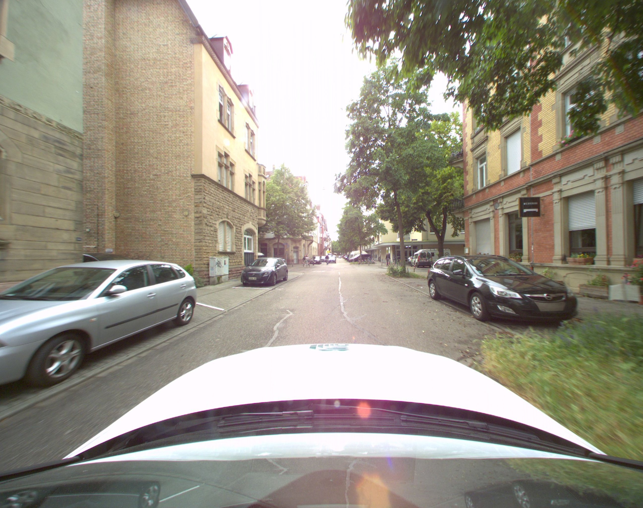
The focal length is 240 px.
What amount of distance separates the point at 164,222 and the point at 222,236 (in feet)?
9.95

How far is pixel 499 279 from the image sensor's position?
5427 millimetres

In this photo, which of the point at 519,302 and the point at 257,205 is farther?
the point at 257,205

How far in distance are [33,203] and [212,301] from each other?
4708 millimetres

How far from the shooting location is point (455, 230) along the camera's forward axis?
31.9 meters

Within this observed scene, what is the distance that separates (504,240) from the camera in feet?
39.7

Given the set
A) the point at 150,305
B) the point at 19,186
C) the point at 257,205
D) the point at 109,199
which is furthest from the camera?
the point at 257,205

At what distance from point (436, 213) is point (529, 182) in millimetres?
21035

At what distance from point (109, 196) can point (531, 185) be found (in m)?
19.4

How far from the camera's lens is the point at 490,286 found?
17.1ft

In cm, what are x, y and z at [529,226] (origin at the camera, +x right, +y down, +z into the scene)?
(889, -111, 1053)

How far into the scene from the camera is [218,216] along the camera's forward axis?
1337 centimetres

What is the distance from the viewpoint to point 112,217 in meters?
12.0

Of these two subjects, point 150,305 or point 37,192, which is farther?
point 37,192

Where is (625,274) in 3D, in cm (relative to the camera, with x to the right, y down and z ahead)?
(832, 60, 668)

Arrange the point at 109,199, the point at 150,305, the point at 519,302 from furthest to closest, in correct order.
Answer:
the point at 109,199, the point at 519,302, the point at 150,305

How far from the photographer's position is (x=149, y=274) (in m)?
4.54

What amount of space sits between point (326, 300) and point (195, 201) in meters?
8.50

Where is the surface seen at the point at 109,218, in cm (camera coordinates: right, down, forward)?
(-1063, -167, 1181)

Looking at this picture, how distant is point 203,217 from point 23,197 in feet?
22.2

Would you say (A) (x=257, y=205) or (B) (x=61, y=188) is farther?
(A) (x=257, y=205)

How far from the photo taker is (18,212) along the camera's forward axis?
5.04m

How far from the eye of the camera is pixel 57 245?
573cm
